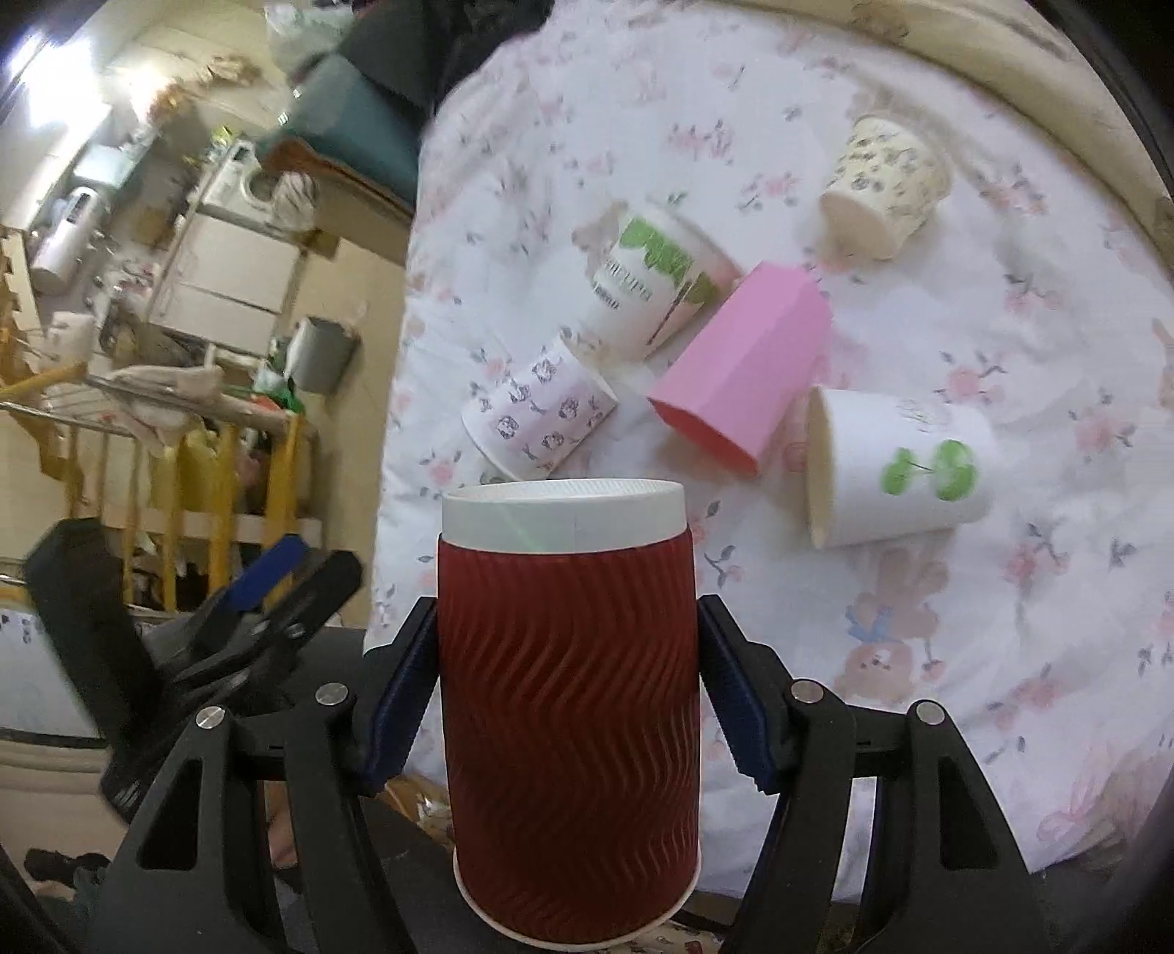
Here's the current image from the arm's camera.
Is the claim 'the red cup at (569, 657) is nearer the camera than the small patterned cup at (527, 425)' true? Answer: yes
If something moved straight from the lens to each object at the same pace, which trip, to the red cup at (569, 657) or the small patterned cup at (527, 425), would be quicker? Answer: the red cup
